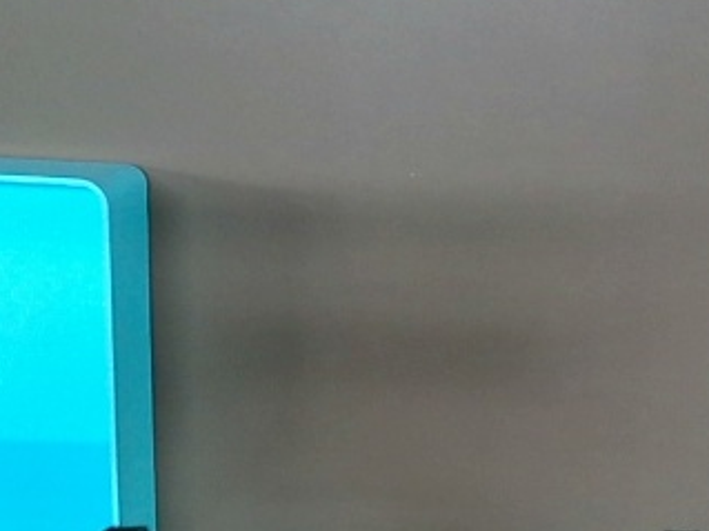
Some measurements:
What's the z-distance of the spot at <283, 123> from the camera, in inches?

22.2 in

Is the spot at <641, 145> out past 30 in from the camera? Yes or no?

no

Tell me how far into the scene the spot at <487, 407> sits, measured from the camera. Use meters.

0.609 m

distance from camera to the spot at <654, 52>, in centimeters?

53.3 cm

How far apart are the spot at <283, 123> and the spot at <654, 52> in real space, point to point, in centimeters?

24.5 cm

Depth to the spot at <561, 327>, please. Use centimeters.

58.9 cm

